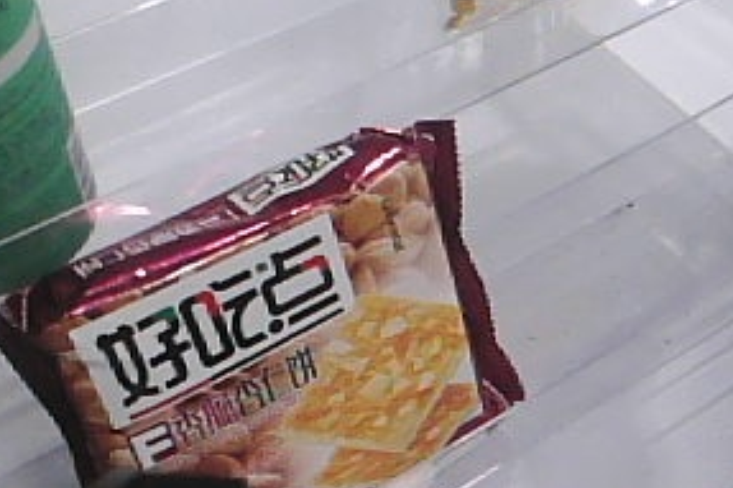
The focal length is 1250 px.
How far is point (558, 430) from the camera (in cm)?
46.5
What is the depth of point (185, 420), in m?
0.365
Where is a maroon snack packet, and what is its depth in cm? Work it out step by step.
Pixel: (289, 338)
Endpoints: (72, 451), (473, 264)
Span in the image = sqrt((473 - 72)^2 + (451 - 264)^2) = 442 px
Physical span: about 13.5 cm
Distance = focal length * physical span / span in the image = 1250 * 13.5 / 442 = 38.2 cm
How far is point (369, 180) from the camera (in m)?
0.373
